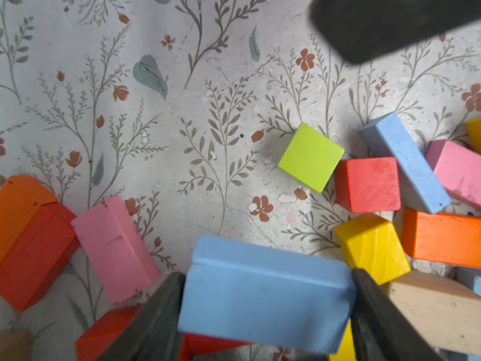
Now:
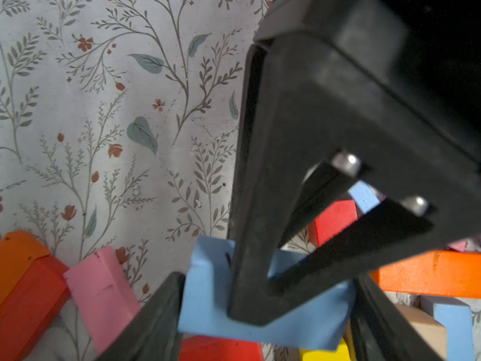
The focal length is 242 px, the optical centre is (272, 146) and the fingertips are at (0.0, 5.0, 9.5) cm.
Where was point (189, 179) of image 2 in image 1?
[203, 128]
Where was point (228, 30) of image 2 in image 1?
out of view
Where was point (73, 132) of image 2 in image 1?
[74, 71]
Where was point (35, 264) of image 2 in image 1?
[41, 210]
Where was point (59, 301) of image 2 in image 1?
[68, 248]
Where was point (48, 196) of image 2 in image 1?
[52, 140]
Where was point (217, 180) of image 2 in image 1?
[234, 131]
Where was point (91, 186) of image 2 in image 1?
[96, 131]
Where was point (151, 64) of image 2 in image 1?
out of view
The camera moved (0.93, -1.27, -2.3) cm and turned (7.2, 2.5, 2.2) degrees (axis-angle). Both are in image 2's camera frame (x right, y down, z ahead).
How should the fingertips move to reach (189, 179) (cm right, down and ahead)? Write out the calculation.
Same point in image 1: (203, 128)
Lens distortion: small, but non-square pixels can throw off triangulation
Depth by eye ≈ 18.7 cm
Right of the camera ≈ -6.4 cm
Down from the camera ≈ 2.4 cm
From the fingertips = (right, down, depth) - fingertips = (-6.4, 2.4, 18.7) - (0.0, 5.0, 9.5) = (-6.4, -2.6, 9.2) cm
Between the fingers? no
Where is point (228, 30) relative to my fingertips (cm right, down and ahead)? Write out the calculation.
Same point in image 1: out of view, so can't triangulate
Depth by eye ≈ 20.5 cm
Right of the camera ≈ -3.7 cm
Down from the camera ≈ -9.2 cm
From the fingertips = (right, down, depth) - fingertips = (-3.7, -9.2, 20.5) - (0.0, 5.0, 9.5) = (-3.7, -14.2, 11.0) cm
Between the fingers? no
